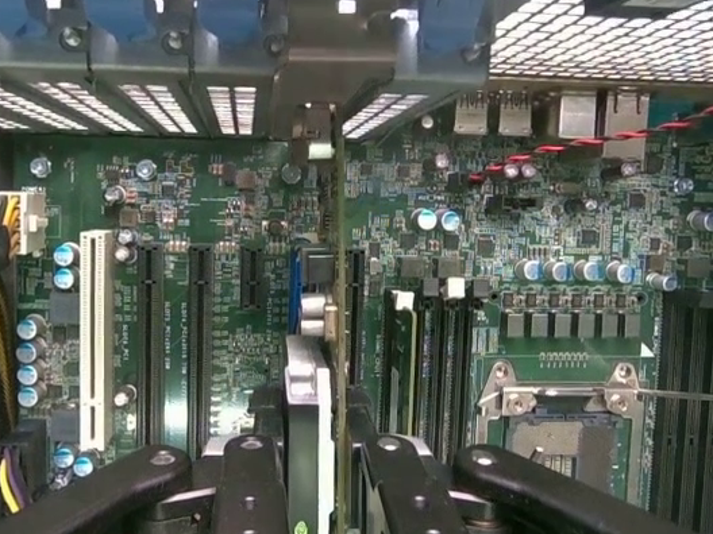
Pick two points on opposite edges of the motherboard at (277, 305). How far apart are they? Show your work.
Real size: about 27.6 cm
Opposite edges: (17, 297), (661, 318)
Size in pixels = sqrt((661 - 17)^2 + (318 - 297)^2) = 644 px
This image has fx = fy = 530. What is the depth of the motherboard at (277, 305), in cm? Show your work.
Depth = focal length * real size / size in pixels = 530 * 27.6 / 644 = 22.7 cm
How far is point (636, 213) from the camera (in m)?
0.229
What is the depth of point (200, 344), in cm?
21.9
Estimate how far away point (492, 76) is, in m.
0.186
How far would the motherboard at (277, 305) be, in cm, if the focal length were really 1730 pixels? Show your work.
Depth = focal length * real size / size in pixels = 1730 * 27.6 / 644 = 74.1 cm
